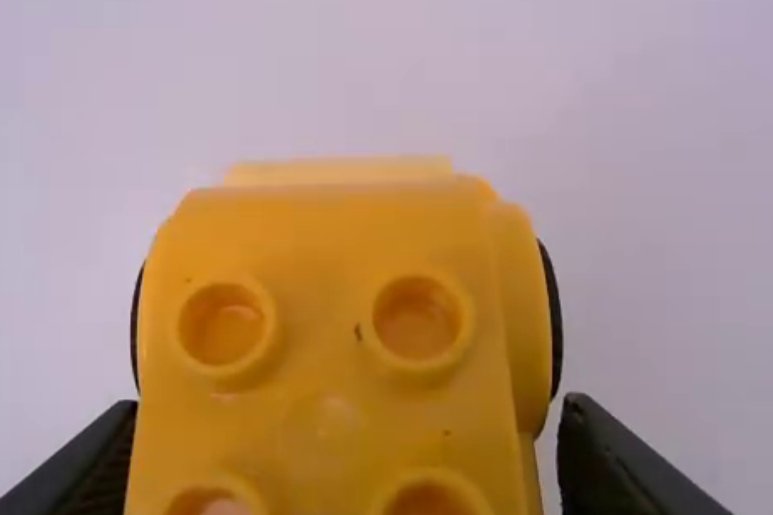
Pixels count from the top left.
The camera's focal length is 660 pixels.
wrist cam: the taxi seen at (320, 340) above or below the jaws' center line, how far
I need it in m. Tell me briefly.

Roughly 0.028 meters up.

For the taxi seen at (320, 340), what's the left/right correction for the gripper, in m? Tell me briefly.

For the taxi seen at (320, 340): 0.003 meters to the left.

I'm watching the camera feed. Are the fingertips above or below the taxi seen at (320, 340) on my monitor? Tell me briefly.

In the picture, the fingertips are below the taxi seen at (320, 340).

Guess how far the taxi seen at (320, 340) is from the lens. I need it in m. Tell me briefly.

Around 0.071 meters.

